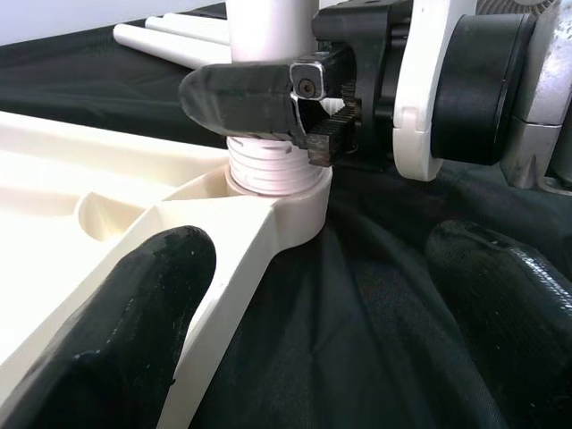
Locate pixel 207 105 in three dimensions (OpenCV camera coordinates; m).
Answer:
(-0.033, -0.042, 0.141)

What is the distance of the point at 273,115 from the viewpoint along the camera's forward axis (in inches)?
4.90

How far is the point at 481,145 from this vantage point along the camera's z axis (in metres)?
0.106

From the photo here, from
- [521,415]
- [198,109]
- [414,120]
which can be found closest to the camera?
[521,415]

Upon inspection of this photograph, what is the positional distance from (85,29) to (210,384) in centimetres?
58.3

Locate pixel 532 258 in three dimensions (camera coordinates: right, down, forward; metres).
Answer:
(0.046, 0.009, 0.068)

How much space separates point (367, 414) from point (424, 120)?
11.1 cm

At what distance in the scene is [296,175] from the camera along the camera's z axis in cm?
17.2

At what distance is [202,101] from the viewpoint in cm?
14.1

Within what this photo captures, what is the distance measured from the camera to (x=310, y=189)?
0.183 m

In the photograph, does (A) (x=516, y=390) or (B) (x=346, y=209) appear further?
(B) (x=346, y=209)

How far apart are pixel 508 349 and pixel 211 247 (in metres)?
0.072

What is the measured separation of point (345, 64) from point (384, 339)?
0.119m

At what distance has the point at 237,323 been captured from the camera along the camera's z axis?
0.155 m

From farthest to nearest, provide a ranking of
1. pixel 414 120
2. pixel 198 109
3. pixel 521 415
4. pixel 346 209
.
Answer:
pixel 346 209 → pixel 198 109 → pixel 414 120 → pixel 521 415

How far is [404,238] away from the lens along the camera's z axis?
215 millimetres

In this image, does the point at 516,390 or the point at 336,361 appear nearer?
the point at 516,390

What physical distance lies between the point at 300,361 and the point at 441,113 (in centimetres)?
11.4

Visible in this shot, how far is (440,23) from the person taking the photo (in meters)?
0.098

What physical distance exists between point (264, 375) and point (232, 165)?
9.6 centimetres

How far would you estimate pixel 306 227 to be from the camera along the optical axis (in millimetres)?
195

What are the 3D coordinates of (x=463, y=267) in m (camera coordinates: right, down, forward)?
(0.038, 0.012, 0.080)

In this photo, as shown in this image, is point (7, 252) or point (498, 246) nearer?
point (498, 246)
